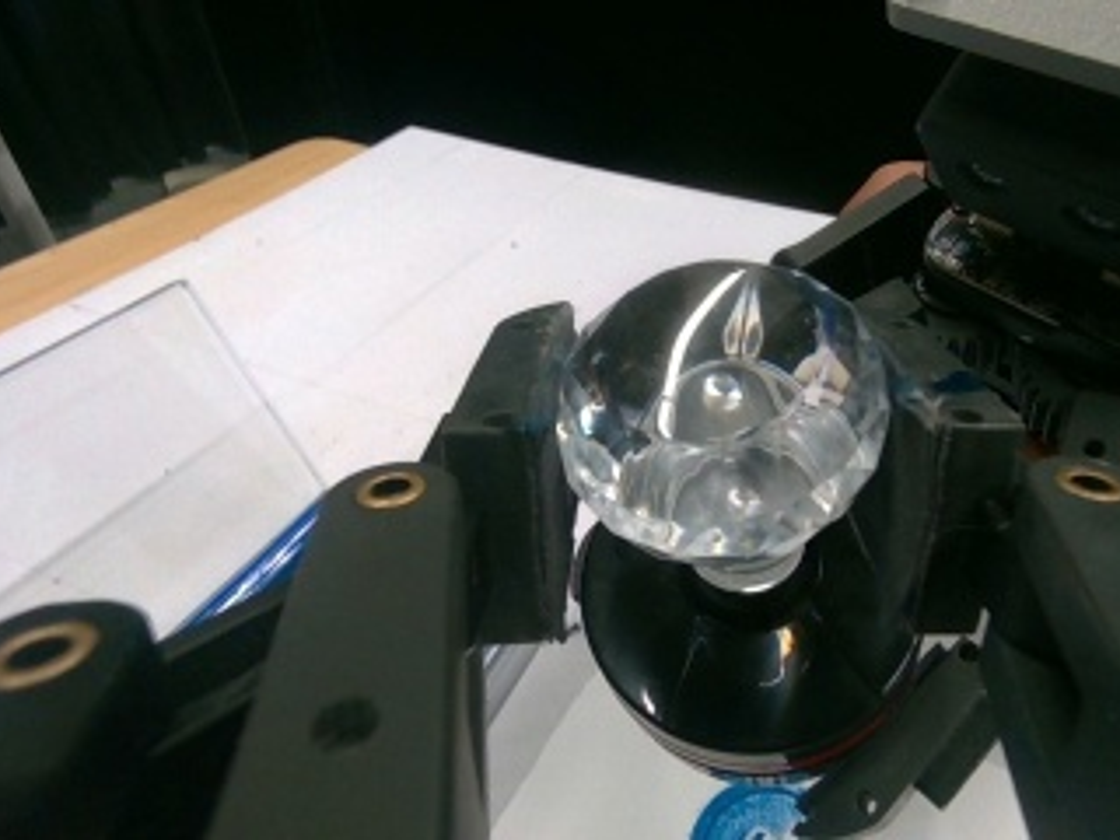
Relative to the round blue imprint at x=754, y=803, is steering to the right a move away from or toward it?
A) away from
B) toward
B)
Is the round blue imprint lost if only the right half of the frame is kept?
A) yes
B) no
B)
After applying np.flipud to the image, which would appear lower, the faceted crystal knob or the round blue imprint?
A) the faceted crystal knob
B) the round blue imprint
A)
If the round blue imprint were put where the faceted crystal knob is and the faceted crystal knob where the round blue imprint is, would the faceted crystal knob be moving away from the camera?
A) no
B) yes
B)
